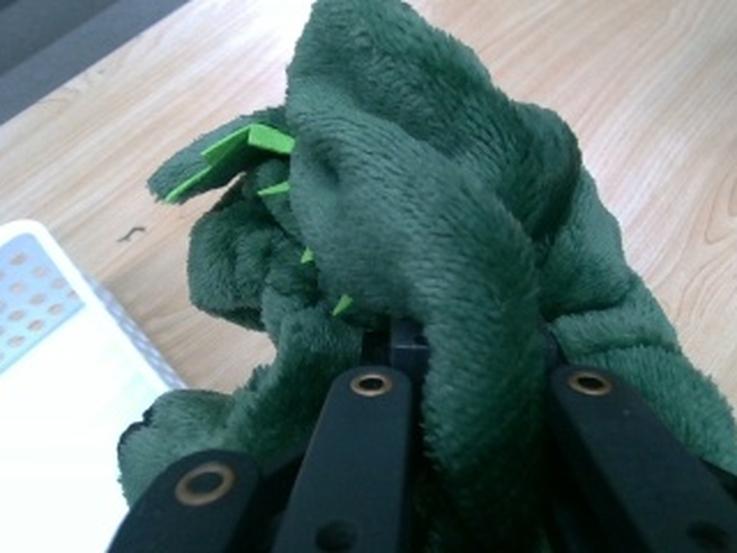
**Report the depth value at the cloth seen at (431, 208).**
about 7.2cm

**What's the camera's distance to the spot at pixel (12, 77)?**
about 136.2cm

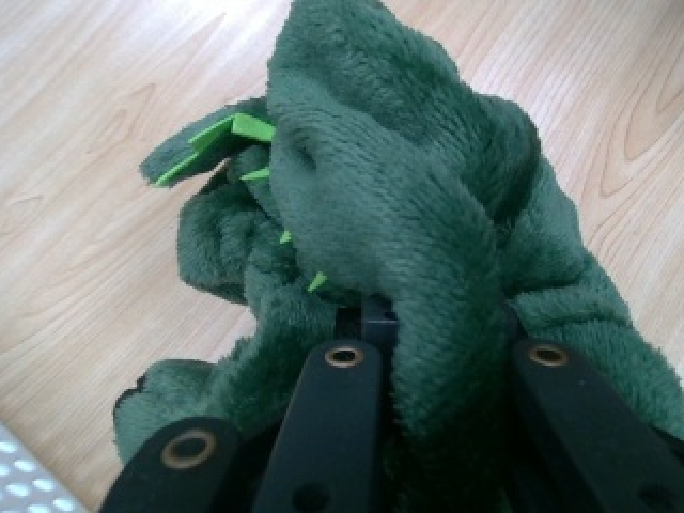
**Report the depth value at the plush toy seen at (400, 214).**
about 7.3cm

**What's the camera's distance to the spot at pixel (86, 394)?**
about 25.1cm

